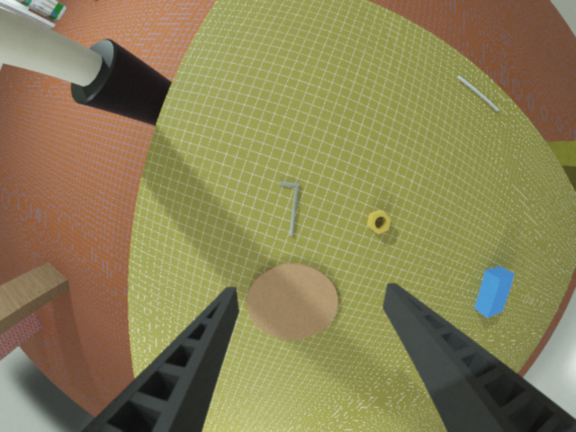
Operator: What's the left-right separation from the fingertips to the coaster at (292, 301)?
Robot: 0.9 centimeters to the left.
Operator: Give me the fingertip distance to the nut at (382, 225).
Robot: 13.6 centimeters.
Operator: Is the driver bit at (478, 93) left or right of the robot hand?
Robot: Right.
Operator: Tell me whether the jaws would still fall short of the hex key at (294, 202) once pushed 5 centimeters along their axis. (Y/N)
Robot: Y.
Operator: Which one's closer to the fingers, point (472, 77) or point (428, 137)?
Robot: Point (428, 137).
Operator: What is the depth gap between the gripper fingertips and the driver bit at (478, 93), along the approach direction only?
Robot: 11.7 centimeters.
